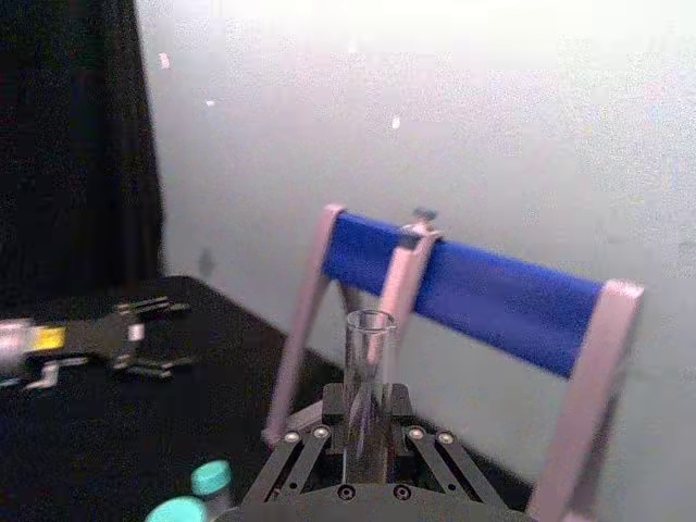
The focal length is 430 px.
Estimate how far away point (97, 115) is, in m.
0.900
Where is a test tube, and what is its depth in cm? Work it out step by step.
Pixel: (359, 462)
Endpoints: (344, 395), (390, 397)
Size in the image = √((390 - 344)² + (397 - 395)²) = 46 px
Physical size ≈ 1.5 cm
Distance = focal length × physical size / size in the image = 430 × 1.5 / 46 = 14.0 cm
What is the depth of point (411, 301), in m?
0.364
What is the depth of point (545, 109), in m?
0.386
